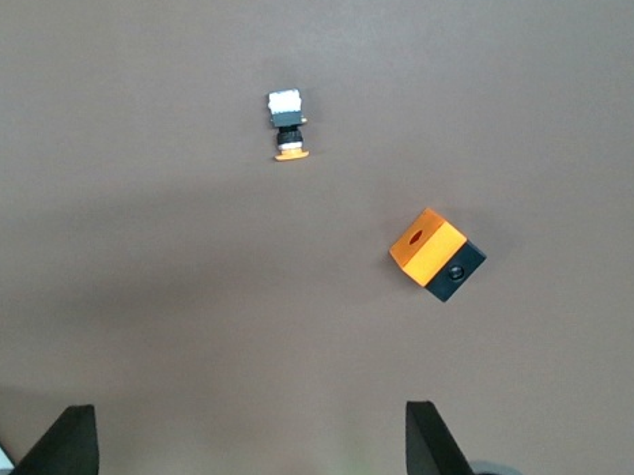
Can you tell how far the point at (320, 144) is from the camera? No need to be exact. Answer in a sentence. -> From where the picture was taken, the point at (320, 144) is about 61 cm away.
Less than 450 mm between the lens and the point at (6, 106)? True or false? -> False.
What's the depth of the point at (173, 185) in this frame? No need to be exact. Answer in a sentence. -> In camera coordinates, the point at (173, 185) has a depth of 61 cm.
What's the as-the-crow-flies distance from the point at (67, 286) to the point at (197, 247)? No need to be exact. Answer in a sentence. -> The actual distance between the point at (67, 286) and the point at (197, 247) is close to 17 cm.
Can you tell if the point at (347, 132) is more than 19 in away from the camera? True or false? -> True.
